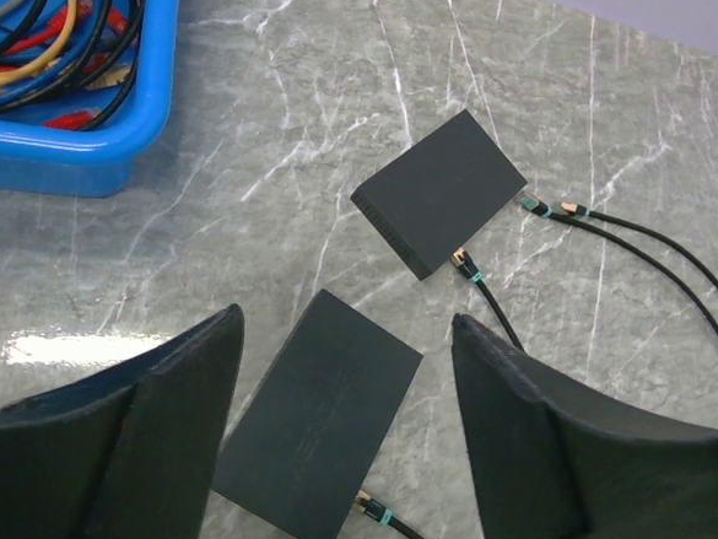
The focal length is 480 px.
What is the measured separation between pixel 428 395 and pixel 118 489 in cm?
35.0

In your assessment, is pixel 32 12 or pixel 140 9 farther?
pixel 140 9

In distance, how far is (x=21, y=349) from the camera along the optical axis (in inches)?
12.52

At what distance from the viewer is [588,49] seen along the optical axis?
2.053ft

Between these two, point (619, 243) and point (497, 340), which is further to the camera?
point (619, 243)

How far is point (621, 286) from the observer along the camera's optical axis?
0.521 metres

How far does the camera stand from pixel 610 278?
51.9cm

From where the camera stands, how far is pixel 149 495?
8.9 cm

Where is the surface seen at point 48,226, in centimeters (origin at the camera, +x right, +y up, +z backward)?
(-22.3, 3.1, -34.5)

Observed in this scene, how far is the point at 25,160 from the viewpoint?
24.4 cm

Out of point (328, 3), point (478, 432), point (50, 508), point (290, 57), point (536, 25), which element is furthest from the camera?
point (536, 25)

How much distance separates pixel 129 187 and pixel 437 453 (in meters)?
0.325

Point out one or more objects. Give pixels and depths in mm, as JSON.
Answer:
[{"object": "blue bin", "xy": [98, 151], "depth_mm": 249}]

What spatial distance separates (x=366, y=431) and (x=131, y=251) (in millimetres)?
220

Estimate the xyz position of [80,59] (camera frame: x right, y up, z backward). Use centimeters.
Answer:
(-20.0, 15.0, -34.2)

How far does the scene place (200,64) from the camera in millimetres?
424

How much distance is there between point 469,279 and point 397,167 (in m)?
0.122

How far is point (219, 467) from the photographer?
1.035 feet
